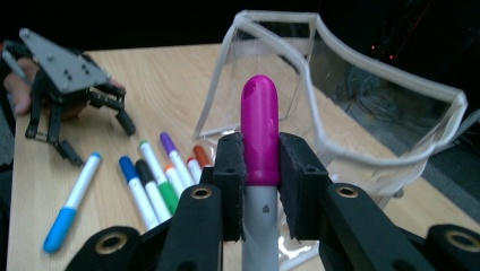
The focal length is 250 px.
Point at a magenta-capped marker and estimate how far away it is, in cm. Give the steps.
Location: (258, 121)
Edges: (241, 131), (277, 130)
Apparent size = √((277 − 241)² + (131 − 130)²) = 36 px
Real size ≈ 1.6 cm
Distance from the camera = focal length × real size ÷ apparent size = 250 × 1.6 ÷ 36 = 11.1 cm
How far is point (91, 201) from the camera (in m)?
0.307
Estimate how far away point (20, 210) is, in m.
0.284
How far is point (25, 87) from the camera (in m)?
0.323
